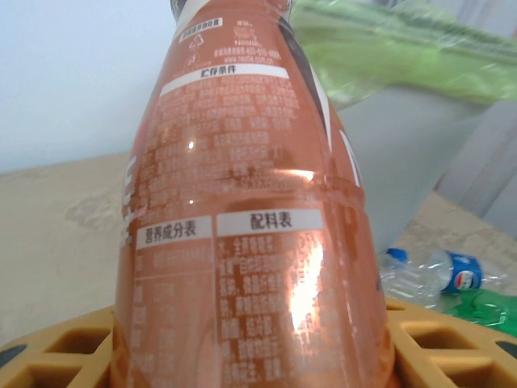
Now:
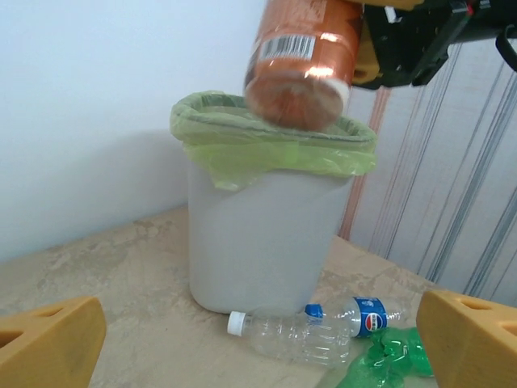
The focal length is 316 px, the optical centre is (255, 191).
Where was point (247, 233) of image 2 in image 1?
hidden
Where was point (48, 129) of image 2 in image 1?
[141, 26]
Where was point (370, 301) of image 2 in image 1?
[465, 259]
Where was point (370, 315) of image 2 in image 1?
[463, 273]
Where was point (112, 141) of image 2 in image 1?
hidden
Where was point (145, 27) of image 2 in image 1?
out of view
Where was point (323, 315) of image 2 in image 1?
[408, 262]
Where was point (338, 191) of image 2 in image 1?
[470, 122]
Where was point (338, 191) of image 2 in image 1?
[469, 121]
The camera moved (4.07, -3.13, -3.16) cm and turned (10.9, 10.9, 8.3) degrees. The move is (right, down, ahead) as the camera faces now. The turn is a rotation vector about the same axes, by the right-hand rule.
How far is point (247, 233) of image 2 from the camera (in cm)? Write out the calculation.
Match in image 1: hidden, so can't triangulate
Depth ≈ 39.9 cm
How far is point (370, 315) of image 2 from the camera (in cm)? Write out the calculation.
Match in image 1: (463, 273)
Lens distortion: small
With the camera's turn undone = (463, 273) rotated by (-10.9, -10.9, -8.3) degrees = (408, 303)
Parallax in x = 408 - 370 = 38 px
Pixels from centre = 408 - 255 = 153 px
Depth = (focal length * move right - pixels from centre * move ahead) / parallax = (316 * 4.07 - 153 * (-3.16)) / 38 = (1286.12 - (-483.48)) / 38 = 1769.6 / 38 = 46.6 cm
